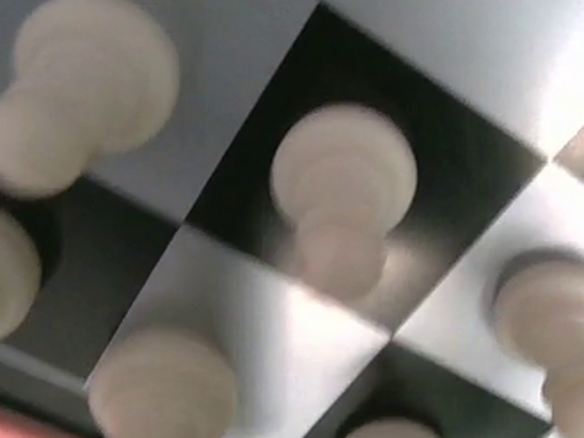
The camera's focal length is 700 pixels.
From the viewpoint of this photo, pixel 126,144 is 7.5 centimeters away.
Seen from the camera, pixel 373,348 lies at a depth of 9.4 centimeters.
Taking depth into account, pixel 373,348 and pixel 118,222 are 3.7 centimeters apart.
